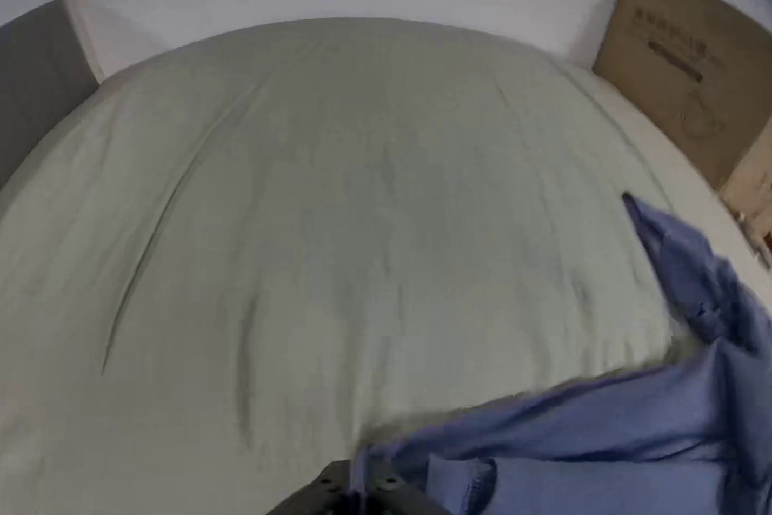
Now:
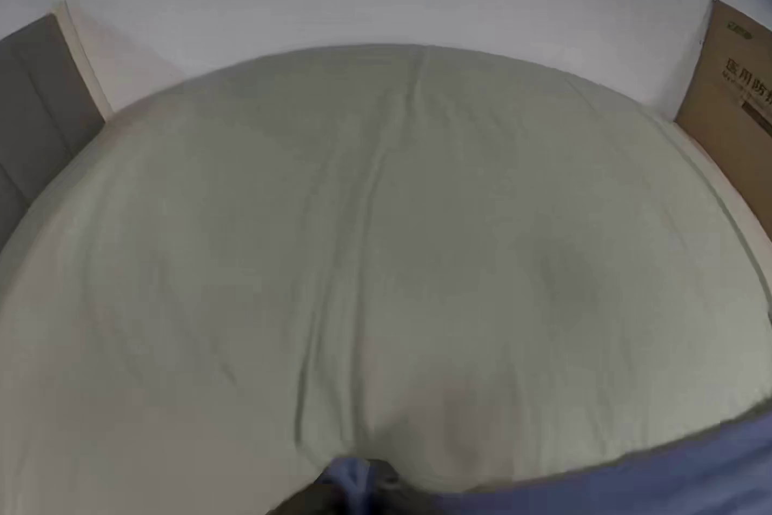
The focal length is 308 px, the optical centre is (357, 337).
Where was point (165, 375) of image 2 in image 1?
[169, 133]
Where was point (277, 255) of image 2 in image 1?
[230, 96]
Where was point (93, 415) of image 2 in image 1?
[122, 159]
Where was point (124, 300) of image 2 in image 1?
[147, 124]
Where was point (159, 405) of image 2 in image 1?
[164, 141]
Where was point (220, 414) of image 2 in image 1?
[195, 134]
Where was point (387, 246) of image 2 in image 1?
[281, 88]
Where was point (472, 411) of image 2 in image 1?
[304, 116]
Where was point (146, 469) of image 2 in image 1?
[151, 159]
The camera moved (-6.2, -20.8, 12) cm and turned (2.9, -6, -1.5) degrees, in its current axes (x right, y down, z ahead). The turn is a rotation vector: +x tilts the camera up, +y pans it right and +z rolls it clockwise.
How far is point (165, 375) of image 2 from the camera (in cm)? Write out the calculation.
Same point in image 1: (169, 133)
Lens distortion: too large to triangulate
Depth by eye: about 12.7 cm
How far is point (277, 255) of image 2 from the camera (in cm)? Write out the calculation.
Same point in image 1: (230, 96)
Lens distortion: too large to triangulate
Depth by eye: about 15.3 cm
